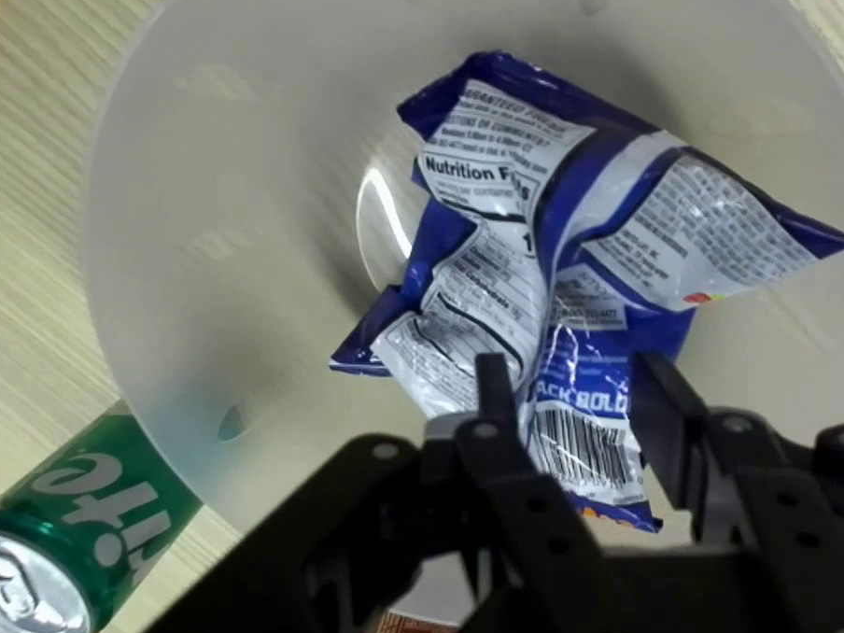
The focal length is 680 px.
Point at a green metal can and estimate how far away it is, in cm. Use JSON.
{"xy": [69, 546], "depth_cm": 21.6}
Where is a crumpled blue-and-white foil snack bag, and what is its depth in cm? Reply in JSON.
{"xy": [582, 299], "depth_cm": 19.4}
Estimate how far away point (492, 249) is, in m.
0.201
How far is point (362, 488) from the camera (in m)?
0.108
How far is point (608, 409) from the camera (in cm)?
20.5
